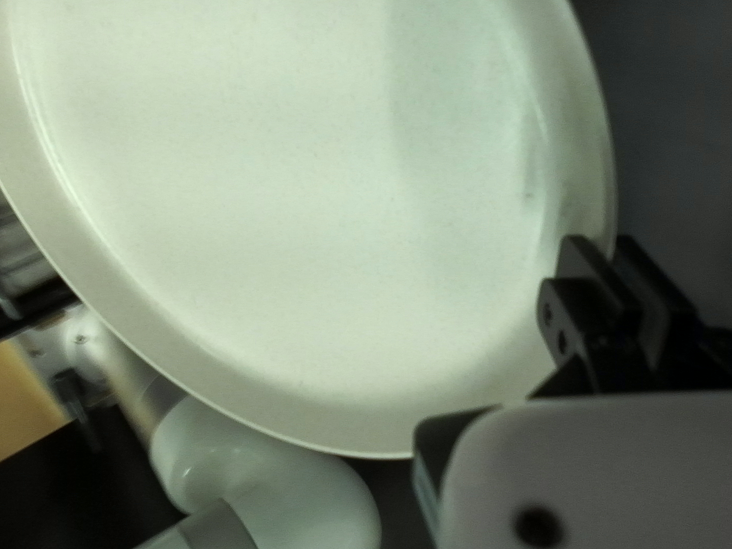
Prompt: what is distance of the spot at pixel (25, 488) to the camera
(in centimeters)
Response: 51

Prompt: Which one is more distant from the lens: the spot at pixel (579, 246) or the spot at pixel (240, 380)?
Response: spot at pixel (240, 380)

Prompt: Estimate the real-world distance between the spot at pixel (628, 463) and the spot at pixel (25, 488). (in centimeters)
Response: 58

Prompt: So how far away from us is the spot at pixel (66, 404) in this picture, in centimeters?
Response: 51

